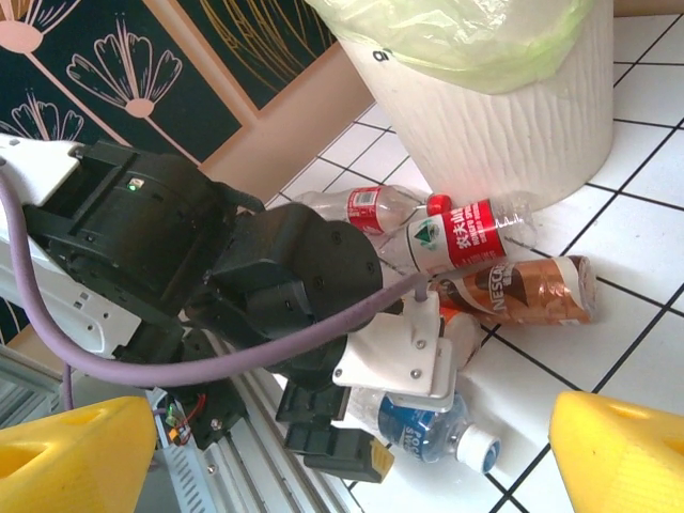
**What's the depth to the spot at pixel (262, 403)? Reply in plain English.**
The camera is separated from the spot at pixel (262, 403) by 50.6cm.

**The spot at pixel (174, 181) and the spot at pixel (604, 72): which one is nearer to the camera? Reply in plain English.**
In this photo, of the spot at pixel (174, 181) and the spot at pixel (604, 72), the one closer to the camera is the spot at pixel (174, 181).

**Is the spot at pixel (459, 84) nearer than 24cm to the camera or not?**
no

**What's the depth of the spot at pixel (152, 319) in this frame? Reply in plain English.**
The z-distance from the camera to the spot at pixel (152, 319) is 22.3cm.

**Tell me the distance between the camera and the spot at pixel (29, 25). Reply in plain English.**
The spot at pixel (29, 25) sits 57.7cm from the camera.

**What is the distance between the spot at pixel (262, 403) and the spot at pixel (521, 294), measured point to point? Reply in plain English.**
The direct distance between the spot at pixel (262, 403) and the spot at pixel (521, 294) works out to 32.3cm.

